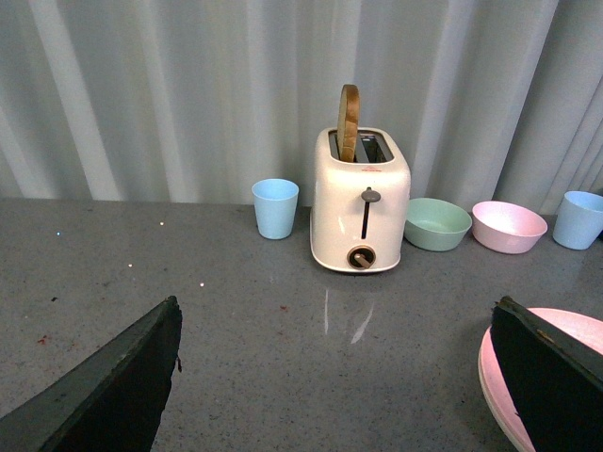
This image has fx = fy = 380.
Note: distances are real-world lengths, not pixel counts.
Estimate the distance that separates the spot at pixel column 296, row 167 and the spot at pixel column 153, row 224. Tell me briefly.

About 11.3 inches apart.

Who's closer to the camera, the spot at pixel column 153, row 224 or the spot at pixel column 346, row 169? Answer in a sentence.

I'd say the spot at pixel column 346, row 169.

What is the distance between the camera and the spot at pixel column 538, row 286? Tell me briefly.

Estimated at 21.9 inches.

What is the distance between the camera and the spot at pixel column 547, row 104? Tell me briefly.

Somewhere near 24.6 inches.

